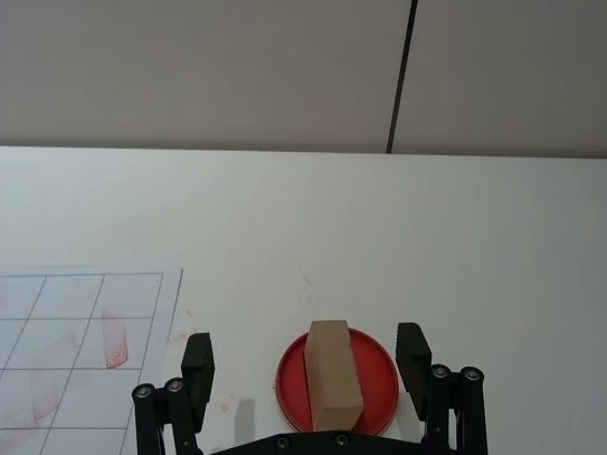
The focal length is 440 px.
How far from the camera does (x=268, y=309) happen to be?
288 millimetres

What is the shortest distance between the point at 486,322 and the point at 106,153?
341 mm

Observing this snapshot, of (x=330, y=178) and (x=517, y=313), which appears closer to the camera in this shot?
(x=517, y=313)

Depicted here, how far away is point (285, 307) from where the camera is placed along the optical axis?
289 millimetres

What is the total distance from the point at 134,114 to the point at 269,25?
147 millimetres

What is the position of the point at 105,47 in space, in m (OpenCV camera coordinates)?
(-0.163, -0.148, 0.356)

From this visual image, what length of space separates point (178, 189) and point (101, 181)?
2.66 inches

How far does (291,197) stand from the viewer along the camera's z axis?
1.177 feet

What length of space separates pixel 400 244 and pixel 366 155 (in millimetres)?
110

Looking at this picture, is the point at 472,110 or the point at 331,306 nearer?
the point at 331,306

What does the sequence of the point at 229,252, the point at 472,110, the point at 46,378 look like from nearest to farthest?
the point at 46,378
the point at 229,252
the point at 472,110

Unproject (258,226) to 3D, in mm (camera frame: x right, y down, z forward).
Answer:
(-34, -1, 337)

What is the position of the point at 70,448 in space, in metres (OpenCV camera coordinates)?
(-0.123, 0.117, 0.228)

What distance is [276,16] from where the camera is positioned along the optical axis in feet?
1.120

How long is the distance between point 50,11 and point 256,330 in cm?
29.5

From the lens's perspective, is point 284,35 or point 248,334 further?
point 284,35

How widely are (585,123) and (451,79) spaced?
13.7 cm

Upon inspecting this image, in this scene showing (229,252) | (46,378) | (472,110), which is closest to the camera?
(46,378)

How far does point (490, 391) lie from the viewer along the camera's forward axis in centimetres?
25.4

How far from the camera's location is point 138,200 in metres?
0.353

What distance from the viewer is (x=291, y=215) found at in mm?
345

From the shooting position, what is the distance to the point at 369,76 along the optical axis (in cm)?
37.2

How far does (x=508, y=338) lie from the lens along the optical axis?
277mm
